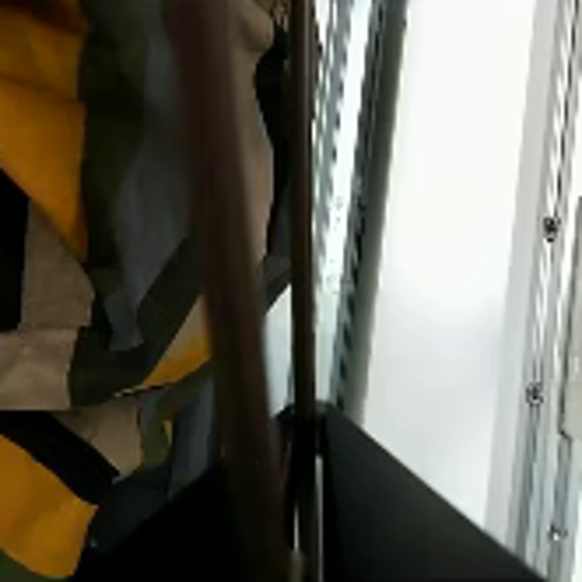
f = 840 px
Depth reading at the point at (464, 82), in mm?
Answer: 351
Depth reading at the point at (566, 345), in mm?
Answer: 349
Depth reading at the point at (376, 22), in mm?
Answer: 337
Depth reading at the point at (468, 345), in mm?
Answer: 348
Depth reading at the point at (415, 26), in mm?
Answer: 343
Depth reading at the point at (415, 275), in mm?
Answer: 339
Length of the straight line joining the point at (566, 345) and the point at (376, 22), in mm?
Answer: 152
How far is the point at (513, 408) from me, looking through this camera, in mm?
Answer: 353
